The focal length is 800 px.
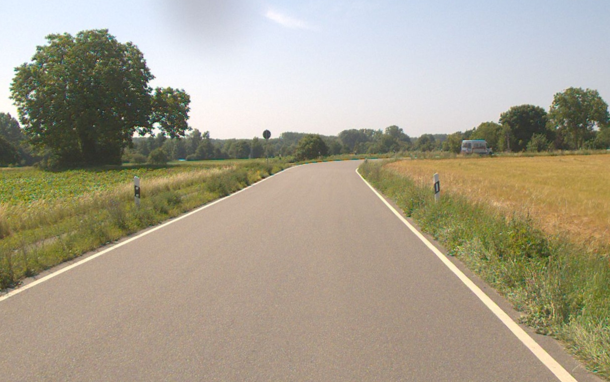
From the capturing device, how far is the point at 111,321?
7803 mm

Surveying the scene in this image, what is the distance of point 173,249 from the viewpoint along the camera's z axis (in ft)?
44.5

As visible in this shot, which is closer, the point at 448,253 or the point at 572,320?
the point at 572,320

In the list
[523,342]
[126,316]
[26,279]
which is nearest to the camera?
[523,342]

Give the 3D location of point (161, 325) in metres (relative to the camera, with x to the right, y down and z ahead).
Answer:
(-1.31, 1.17, 7.50)

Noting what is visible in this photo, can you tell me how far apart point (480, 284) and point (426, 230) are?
647cm

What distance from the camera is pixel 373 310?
797 cm

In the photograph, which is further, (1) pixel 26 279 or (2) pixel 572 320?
(1) pixel 26 279

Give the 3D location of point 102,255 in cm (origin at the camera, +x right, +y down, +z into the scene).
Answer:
(-316, 96, 1282)

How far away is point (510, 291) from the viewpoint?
9.00 metres

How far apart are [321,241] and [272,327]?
6.90 metres

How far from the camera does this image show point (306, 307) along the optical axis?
8245 mm

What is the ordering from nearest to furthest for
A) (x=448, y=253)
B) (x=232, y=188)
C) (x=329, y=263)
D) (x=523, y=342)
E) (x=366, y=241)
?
1. (x=523, y=342)
2. (x=329, y=263)
3. (x=448, y=253)
4. (x=366, y=241)
5. (x=232, y=188)

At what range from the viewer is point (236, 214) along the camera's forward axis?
804 inches

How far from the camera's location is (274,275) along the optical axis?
1034 cm

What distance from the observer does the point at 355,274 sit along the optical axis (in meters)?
10.5

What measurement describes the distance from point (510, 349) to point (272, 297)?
9.90 ft

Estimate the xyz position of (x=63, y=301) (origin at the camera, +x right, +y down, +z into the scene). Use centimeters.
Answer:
(-266, 116, 909)

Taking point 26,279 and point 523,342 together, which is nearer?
point 523,342

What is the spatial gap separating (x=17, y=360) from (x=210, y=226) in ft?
36.2

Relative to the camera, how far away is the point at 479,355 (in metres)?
6.25

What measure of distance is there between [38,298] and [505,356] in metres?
5.52

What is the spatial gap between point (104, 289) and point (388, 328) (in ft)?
13.0
